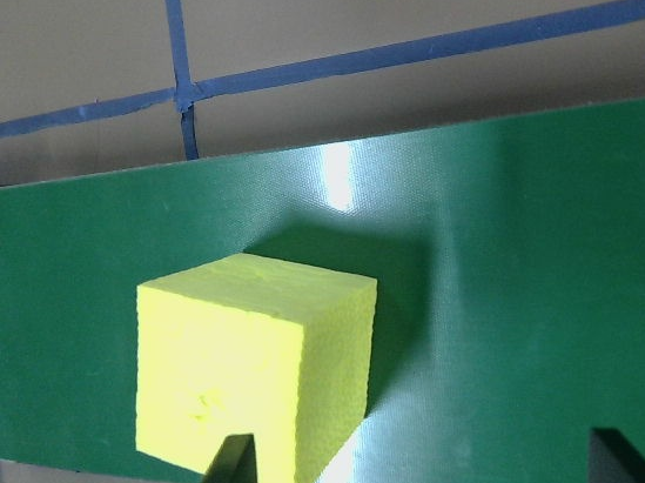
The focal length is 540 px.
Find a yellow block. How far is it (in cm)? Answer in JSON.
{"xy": [254, 343], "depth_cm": 16.7}
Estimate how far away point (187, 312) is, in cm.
17.5
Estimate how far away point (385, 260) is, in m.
0.207
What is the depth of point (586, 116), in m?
0.174
